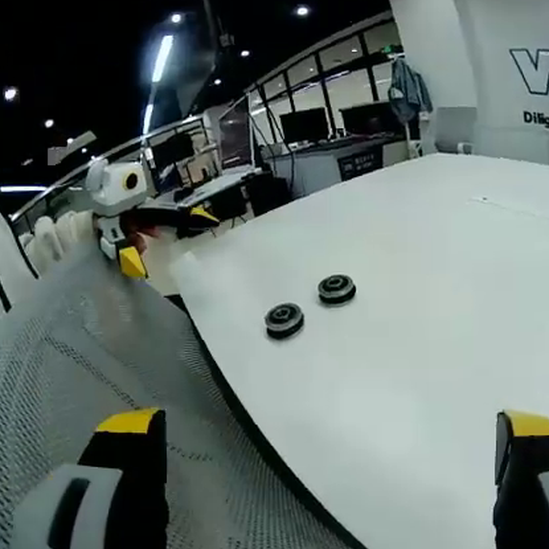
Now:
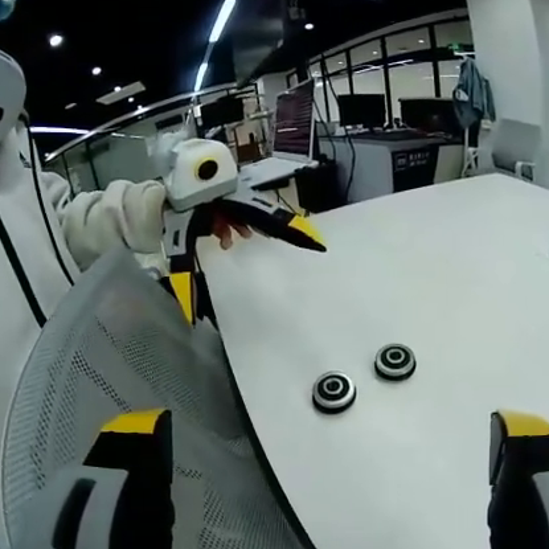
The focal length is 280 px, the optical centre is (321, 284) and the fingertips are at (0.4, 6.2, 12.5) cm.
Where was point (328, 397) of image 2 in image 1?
[278, 322]
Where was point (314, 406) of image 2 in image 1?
[266, 333]
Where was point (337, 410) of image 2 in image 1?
[287, 333]
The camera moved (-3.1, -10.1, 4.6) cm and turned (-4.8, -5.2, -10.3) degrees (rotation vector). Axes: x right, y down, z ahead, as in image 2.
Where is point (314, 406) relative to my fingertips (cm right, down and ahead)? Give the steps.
Match in image 1: (266, 333)
Lens distortion: too large to triangulate
Depth ≈ 26.7 cm
Right of the camera ≈ -0.8 cm
Down from the camera ≈ 12.5 cm
Offset = (right, down, depth) - fingertips = (-0.8, 12.5, 26.7) - (0.4, 6.2, 12.5) = (-1.2, 6.3, 14.2) cm
Between the fingers? no
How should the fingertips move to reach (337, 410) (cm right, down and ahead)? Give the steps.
Match in image 1: (287, 333)
Lens distortion: too large to triangulate
Depth ≈ 25.2 cm
Right of the camera ≈ 1.6 cm
Down from the camera ≈ 12.3 cm
Offset = (right, down, depth) - fingertips = (1.6, 12.3, 25.2) - (0.4, 6.2, 12.5) = (1.2, 6.1, 12.7) cm
Between the fingers? no
